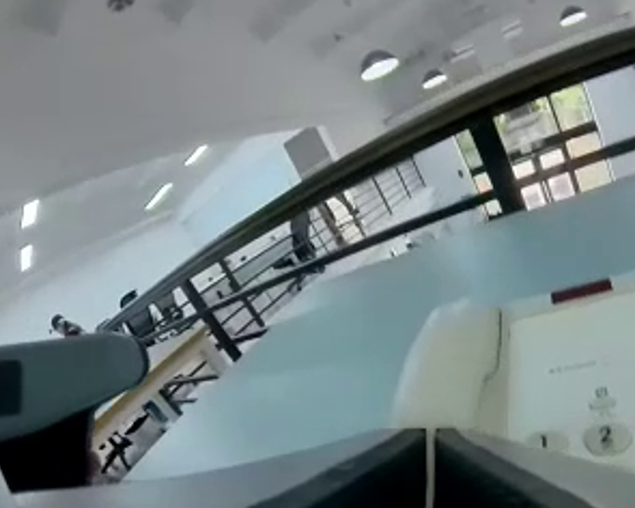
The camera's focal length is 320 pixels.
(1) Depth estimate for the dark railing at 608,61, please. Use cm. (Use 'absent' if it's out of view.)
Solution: 43 centimeters.
